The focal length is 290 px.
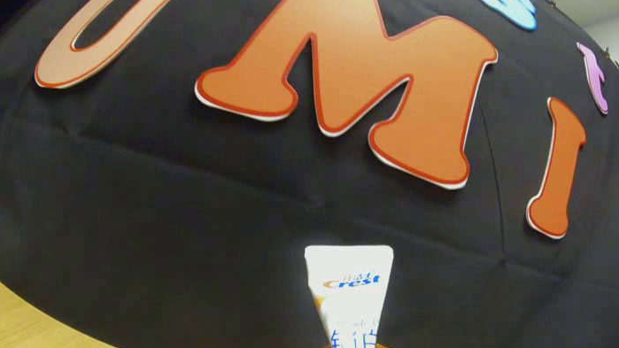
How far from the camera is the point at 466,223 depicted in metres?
0.359

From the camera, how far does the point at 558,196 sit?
0.364 metres

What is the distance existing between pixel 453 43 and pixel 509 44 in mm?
155

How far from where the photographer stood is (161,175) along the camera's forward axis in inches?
12.10

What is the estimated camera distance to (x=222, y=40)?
1.051 ft

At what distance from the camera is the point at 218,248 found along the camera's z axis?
31.4cm

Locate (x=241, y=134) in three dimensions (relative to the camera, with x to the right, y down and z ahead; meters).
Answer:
(-0.079, -0.054, 0.321)

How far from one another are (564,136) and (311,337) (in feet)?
1.986

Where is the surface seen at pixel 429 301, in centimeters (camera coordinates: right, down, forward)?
(17.6, 21.2, 35.1)

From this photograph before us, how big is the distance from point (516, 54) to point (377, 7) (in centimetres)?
28.2

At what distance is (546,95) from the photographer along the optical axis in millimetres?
387

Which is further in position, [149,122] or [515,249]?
[515,249]

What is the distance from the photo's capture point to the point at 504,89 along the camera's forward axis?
0.373 m

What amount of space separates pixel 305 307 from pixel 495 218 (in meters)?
0.325

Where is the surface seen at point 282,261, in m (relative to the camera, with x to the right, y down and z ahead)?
(-0.034, 0.118, 0.325)

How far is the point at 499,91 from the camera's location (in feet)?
1.219

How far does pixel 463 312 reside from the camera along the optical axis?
0.358m

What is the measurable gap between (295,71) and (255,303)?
0.330 m

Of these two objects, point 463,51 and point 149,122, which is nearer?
point 149,122

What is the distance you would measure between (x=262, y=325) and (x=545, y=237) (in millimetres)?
491
